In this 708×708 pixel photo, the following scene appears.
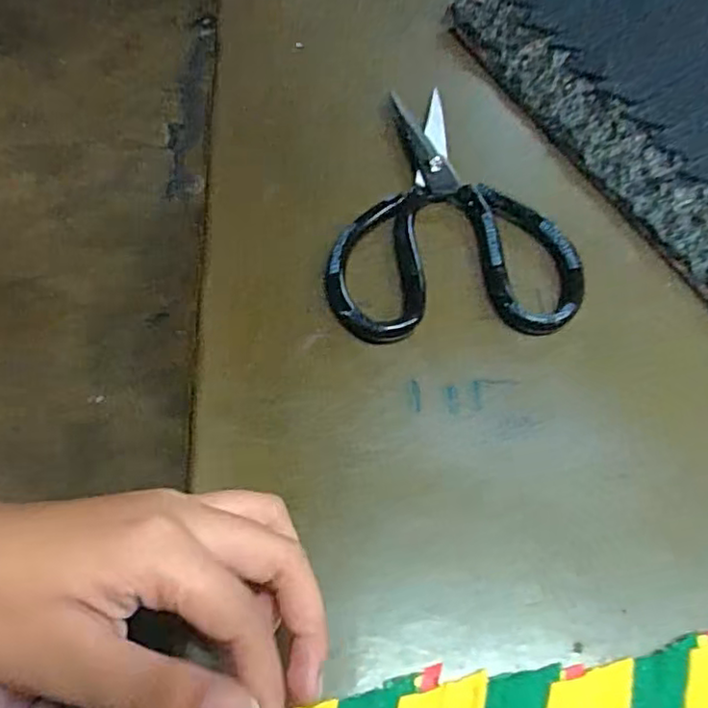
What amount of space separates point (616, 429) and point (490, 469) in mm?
67

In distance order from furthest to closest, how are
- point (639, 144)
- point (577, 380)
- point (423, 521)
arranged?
point (639, 144)
point (577, 380)
point (423, 521)

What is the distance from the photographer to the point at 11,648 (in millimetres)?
178

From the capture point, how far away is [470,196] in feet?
1.207

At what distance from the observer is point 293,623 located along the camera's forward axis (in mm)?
214

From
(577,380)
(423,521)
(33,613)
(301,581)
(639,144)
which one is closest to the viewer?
(33,613)

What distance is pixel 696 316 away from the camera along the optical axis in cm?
34.3

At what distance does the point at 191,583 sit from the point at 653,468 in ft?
0.717

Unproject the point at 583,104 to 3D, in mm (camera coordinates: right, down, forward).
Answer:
(142, -154, 403)

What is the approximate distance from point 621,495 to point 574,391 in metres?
0.054

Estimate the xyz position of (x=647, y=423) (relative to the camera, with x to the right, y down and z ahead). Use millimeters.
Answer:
(142, 34, 314)

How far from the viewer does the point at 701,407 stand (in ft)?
1.045

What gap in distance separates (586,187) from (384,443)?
8.17 inches

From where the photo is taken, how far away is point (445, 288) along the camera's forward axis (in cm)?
34.7

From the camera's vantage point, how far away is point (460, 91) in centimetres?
43.9

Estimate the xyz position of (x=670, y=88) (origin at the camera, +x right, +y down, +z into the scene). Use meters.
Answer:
(0.189, -0.159, 0.391)

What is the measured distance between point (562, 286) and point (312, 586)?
207mm

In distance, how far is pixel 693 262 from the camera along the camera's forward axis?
354mm

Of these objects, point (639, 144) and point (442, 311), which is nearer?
point (442, 311)

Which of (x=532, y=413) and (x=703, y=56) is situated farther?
(x=703, y=56)

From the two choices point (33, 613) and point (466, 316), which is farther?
point (466, 316)

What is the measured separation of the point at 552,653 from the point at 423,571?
5.9cm

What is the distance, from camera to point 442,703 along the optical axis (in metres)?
0.244
